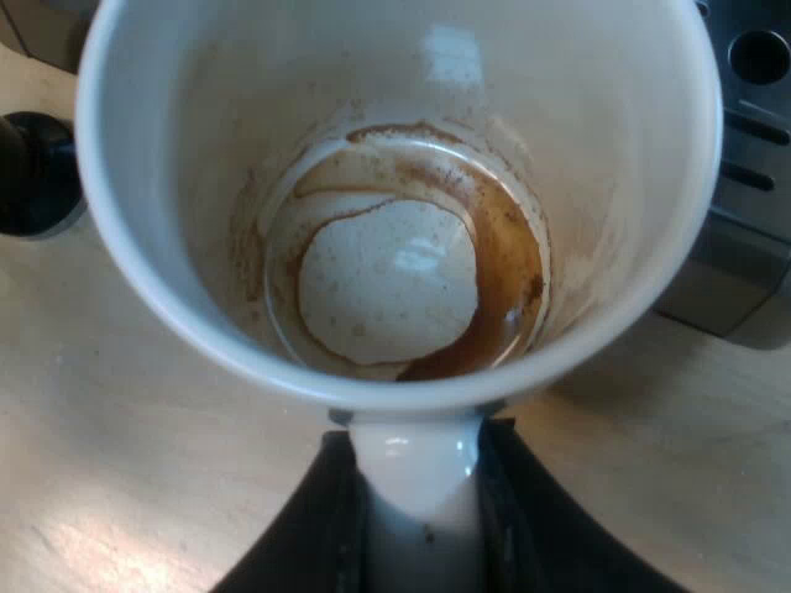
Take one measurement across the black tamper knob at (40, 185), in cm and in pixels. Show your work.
True span ≈ 4.9 cm
Opposite edges: (40, 113), (40, 234)
Span in pixels = 234 - 113 = 121 px
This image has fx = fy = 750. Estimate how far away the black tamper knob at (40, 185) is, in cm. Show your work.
Distance from the camera = focal length × true span / span in pixels = 750 × 4.9 / 121 = 30.4 cm
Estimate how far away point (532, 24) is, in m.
0.125
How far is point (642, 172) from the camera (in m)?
0.114
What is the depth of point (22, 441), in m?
0.285
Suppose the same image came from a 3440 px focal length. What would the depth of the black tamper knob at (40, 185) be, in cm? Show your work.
Distance from the camera = focal length × true span / span in pixels = 3440 × 4.9 / 121 = 139.3 cm
